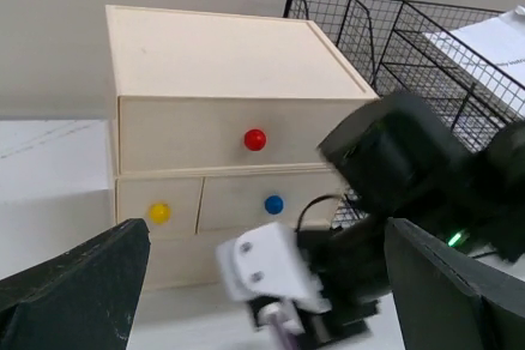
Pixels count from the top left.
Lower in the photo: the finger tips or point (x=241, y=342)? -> point (x=241, y=342)
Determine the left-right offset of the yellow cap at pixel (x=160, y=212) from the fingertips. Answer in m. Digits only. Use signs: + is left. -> +0.10
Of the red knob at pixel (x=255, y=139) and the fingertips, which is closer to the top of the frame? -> the red knob at pixel (x=255, y=139)
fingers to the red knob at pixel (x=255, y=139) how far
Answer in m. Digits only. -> 0.26
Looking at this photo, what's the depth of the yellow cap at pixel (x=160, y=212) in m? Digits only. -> 0.42
